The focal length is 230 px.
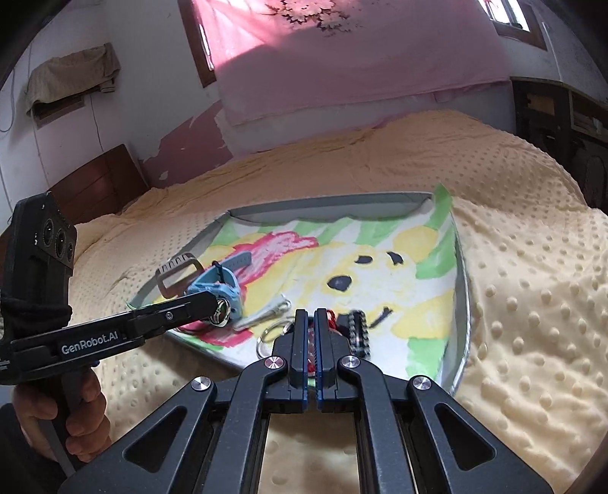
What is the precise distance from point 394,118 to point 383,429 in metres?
1.032

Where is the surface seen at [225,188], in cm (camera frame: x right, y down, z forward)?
(-32.5, -27.3, 87.4)

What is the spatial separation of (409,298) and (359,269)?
0.204ft

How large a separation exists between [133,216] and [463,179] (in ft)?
4.555

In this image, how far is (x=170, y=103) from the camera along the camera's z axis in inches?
39.61

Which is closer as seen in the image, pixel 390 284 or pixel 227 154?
pixel 390 284

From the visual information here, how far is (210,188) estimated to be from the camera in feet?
3.188

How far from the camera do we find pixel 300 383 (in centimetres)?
6.9

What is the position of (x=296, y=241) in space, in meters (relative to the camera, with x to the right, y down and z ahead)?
(-0.012, -0.020, 0.302)

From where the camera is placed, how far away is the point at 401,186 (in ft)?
1.436

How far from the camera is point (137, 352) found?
20.0 cm

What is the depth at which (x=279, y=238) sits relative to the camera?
319mm

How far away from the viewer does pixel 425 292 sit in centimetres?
17.0

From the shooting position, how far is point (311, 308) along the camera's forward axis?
0.196 m

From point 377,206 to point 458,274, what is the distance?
16.7 centimetres

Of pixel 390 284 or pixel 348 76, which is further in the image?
pixel 348 76

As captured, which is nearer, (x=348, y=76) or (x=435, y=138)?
(x=435, y=138)

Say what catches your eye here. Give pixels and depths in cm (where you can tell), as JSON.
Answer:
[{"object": "yellow dotted blanket", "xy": [531, 304]}, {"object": "silver ring", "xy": [223, 311]}, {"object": "tray", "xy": [462, 289], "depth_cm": 13.2}, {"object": "black chain", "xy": [359, 331]}, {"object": "pink curtain", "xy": [342, 57], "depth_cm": 68.1}, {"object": "red bracelet", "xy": [311, 354]}]
